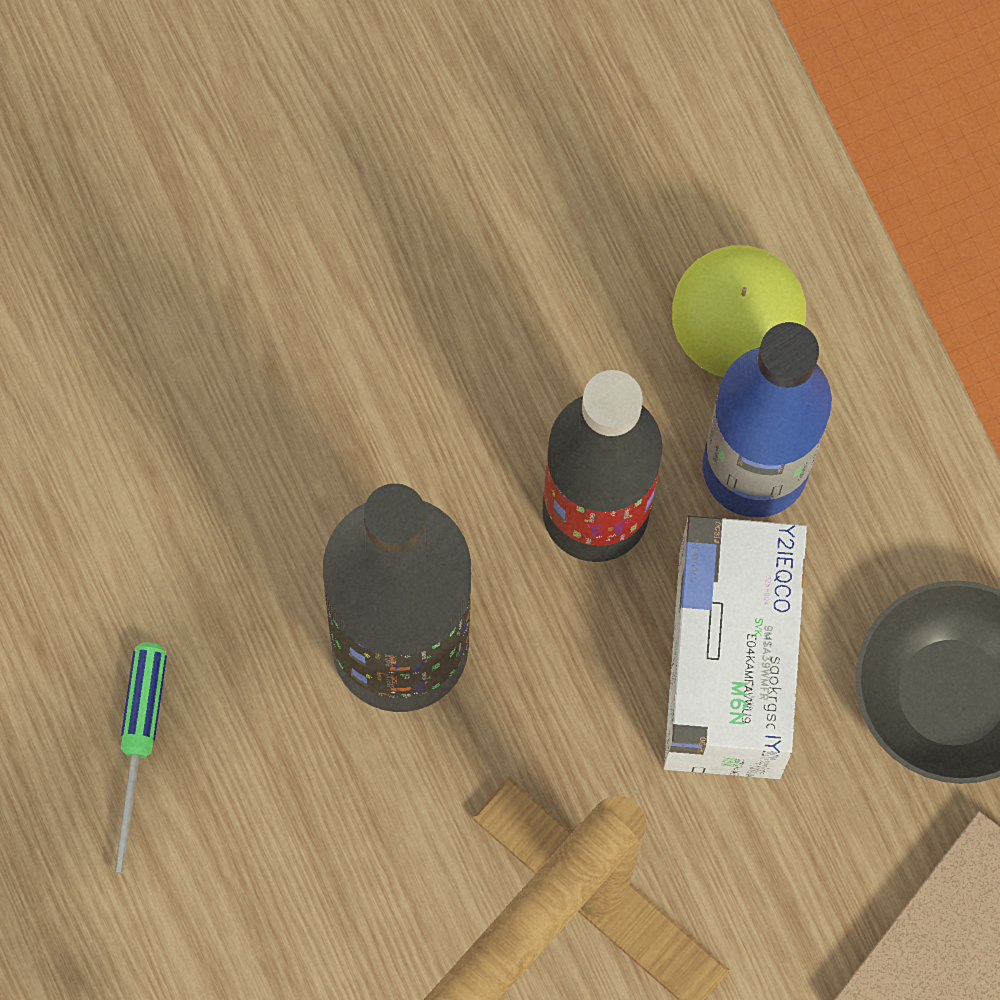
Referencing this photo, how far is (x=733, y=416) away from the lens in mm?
2170

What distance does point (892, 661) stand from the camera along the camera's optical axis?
7.485 ft

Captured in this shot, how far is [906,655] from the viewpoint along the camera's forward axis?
2.286 metres

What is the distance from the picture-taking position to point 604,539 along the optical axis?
225.1 cm

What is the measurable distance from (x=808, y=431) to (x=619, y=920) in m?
0.291

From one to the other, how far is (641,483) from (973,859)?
0.932 feet

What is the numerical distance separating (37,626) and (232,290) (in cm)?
22.1

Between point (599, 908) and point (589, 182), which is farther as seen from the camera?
point (589, 182)

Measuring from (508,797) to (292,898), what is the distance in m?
0.130

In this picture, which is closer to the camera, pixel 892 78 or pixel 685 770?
pixel 685 770

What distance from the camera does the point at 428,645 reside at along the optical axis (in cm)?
212.8

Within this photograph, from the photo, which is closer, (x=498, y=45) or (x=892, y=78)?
(x=498, y=45)

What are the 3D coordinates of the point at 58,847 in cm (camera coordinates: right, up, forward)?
(-24.1, -19.0, 225.8)

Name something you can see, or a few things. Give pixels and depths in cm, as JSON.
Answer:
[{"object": "box", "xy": [735, 647], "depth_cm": 220.9}, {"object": "bottle", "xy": [768, 424], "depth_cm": 215.4}]

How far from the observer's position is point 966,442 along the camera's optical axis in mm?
2322

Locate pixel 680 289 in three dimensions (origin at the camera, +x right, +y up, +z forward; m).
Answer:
(0.100, 0.117, 2.291)

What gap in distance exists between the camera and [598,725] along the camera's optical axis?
2279 mm

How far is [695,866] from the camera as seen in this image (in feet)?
7.418
